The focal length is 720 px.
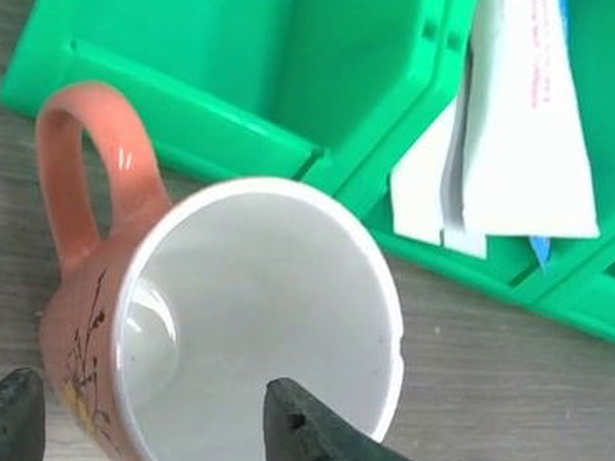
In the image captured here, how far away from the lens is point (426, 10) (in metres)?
0.248

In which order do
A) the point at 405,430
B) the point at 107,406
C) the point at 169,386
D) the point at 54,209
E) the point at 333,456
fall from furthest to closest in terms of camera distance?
the point at 405,430, the point at 169,386, the point at 54,209, the point at 107,406, the point at 333,456

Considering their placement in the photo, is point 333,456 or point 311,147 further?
point 311,147

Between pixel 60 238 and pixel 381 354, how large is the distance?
9.5cm

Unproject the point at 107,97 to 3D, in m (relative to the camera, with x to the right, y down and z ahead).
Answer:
(-0.049, -0.032, 0.174)

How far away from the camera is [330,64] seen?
0.277 metres

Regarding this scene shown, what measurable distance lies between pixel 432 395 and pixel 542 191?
0.365 feet

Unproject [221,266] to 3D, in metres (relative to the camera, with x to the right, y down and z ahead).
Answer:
(-0.026, 0.011, 0.215)

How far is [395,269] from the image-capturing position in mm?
337

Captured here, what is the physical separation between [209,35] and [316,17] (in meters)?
0.042

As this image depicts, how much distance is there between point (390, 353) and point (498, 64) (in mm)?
143

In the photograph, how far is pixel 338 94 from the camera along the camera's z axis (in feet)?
0.873

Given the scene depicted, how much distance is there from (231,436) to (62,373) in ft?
0.171

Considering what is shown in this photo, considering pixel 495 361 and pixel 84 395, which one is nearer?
pixel 84 395

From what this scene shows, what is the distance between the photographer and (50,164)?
0.630ft

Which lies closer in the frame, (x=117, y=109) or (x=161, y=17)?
(x=117, y=109)

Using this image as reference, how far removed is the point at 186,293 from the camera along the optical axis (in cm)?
23.2

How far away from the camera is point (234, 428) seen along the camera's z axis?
205mm

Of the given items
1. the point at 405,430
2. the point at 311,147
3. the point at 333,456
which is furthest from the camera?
the point at 405,430

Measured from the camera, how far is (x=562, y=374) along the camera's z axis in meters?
0.400

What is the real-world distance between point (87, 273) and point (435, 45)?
0.136 meters

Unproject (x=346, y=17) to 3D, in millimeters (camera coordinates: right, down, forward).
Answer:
(12, -76, 278)

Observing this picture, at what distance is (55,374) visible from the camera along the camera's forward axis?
193 mm
